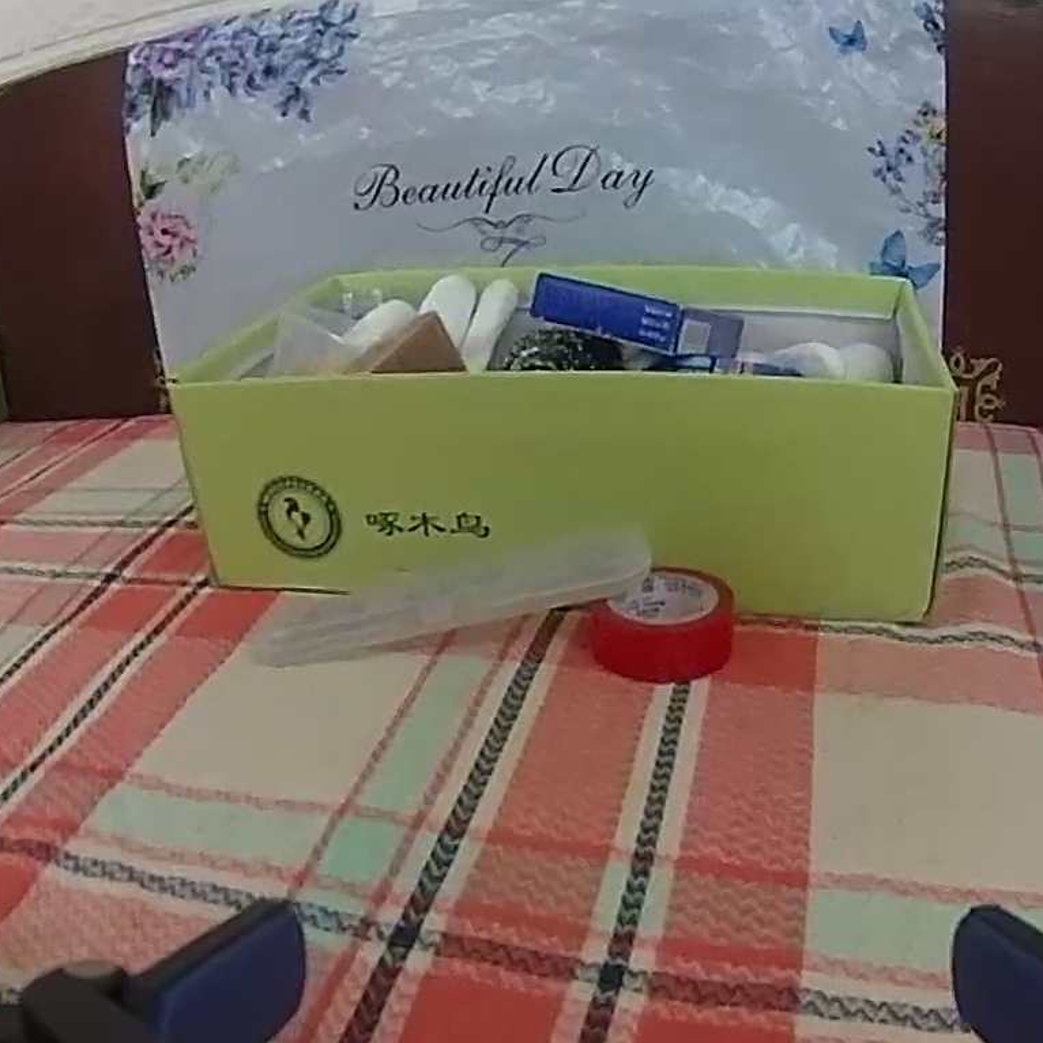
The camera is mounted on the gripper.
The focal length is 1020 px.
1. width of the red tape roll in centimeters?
5 centimetres
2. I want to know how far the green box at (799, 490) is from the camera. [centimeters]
32 centimetres
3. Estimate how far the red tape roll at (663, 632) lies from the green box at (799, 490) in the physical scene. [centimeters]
7 centimetres
